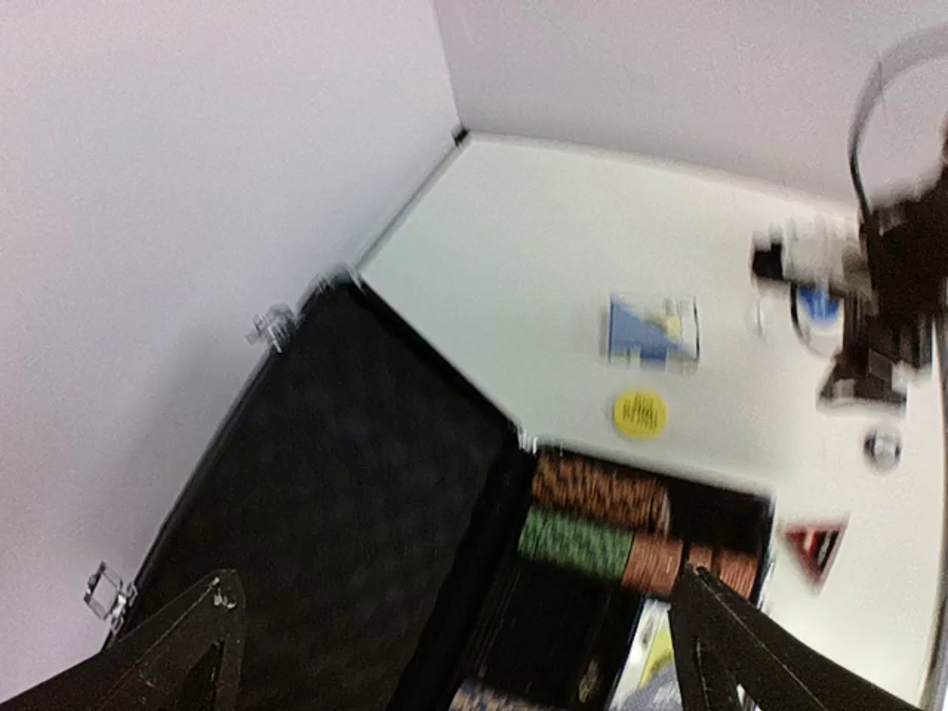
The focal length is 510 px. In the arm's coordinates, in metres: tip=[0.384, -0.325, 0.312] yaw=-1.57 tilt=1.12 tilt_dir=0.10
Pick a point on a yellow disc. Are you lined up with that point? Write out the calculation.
Yellow disc: pixel (640, 414)
Going straight down, the gripper lands at: (537, 662)
Gap right in the image ≈ 0.107 m
Gap up in the image ≈ 0.207 m
Image right, in the arm's axes = (cos(yaw), sin(yaw)) = (cos(-1.57), sin(-1.57)) = (0.001, -1.000)
Image up, in the arm's axes = (-sin(yaw), cos(yaw)) = (1.000, 0.001)
Move = gap right × image right + gap up × image up = 0.107 × (0.001, -1.000) + 0.207 × (1.000, 0.001) = (0.207, -0.107) m
Goal = tip + move = (0.384, -0.325) + (0.207, -0.107) = (0.591, -0.432) m
Distance to move = √(0.207² + (-0.107)²) = 0.233 m
Lined up (within 0.02 m)? 0.233 ≥ 0.02, so no
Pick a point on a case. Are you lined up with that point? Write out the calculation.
Case: pixel (360, 485)
Going straight down, the gripper lands at: (537, 662)
Gap right in the image ≈ -0.100 m
Gap up in the image ≈ 0.108 m
Image right, in the arm's axes = (cos(yaw), sin(yaw)) = (cos(-1.57), sin(-1.57)) = (0.001, -1.000)
Image up, in the arm's axes = (-sin(yaw), cos(yaw)) = (1.000, 0.001)
Move = gap right × image right + gap up × image up = -0.100 × (0.001, -1.000) + 0.108 × (1.000, 0.001) = (0.108, 0.100) m
Goal = tip + move = (0.384, -0.325) + (0.108, 0.100) = (0.492, -0.225) m
Distance to move = √(0.108² + 0.100²) = 0.147 m
Lined up (within 0.02 m)? 0.147 ≥ 0.02, so no
